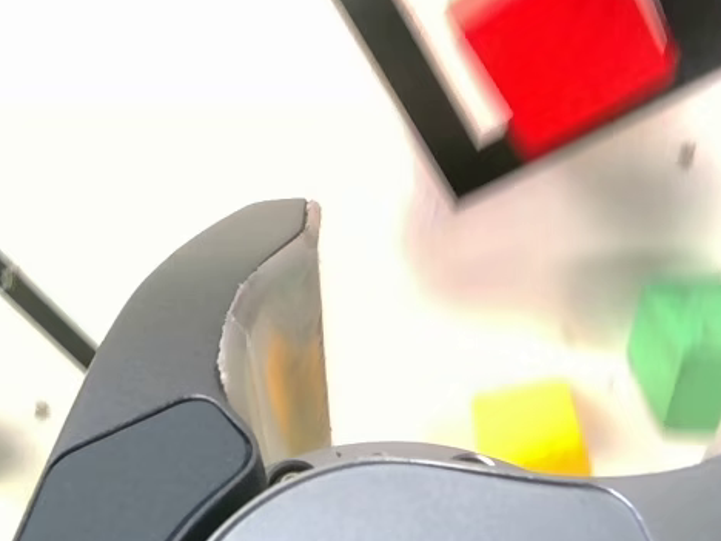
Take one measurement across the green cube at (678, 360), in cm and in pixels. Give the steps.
Real span ≈ 5.7 cm
Endpoints: (652, 415), (719, 276)
Span in the image = √((719 − 652)² + (415 − 276)²) = 154 px
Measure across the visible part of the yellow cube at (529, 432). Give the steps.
Real span ≈ 4.3 cm
Endpoints: (474, 440), (582, 425)
Span in the image = √((582 − 474)² + (440 − 425)²) = 109 px
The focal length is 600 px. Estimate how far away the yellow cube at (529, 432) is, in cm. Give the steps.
Depth = focal length × real span / span in the image = 600 × 4.3 / 109 = 23.7 cm
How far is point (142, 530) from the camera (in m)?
0.061
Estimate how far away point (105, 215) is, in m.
0.236
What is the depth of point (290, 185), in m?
0.220
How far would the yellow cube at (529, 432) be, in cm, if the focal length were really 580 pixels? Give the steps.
Depth = focal length × real span / span in the image = 580 × 4.3 / 109 = 22.9 cm
